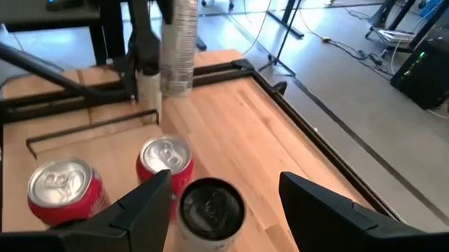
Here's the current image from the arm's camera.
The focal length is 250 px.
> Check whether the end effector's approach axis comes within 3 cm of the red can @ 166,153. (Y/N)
N
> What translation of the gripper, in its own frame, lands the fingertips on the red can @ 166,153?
left: 5.7 cm, down: 5.6 cm, forward: 15.0 cm
